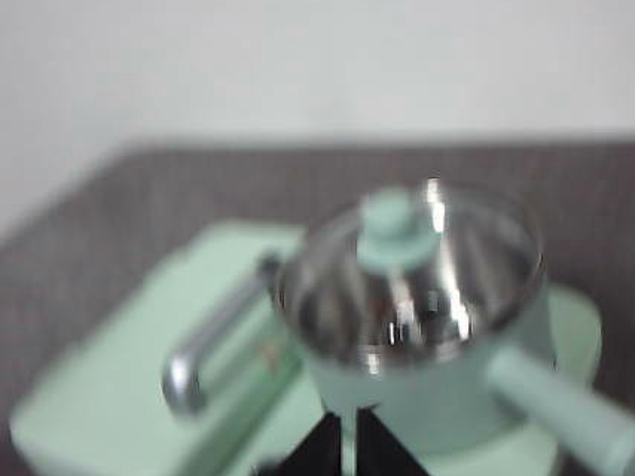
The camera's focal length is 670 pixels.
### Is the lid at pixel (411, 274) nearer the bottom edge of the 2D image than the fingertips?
no

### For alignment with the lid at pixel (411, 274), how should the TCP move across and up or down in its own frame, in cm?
right 3.6 cm and down 6.2 cm

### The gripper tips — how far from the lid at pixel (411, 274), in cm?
approx. 25.0 cm

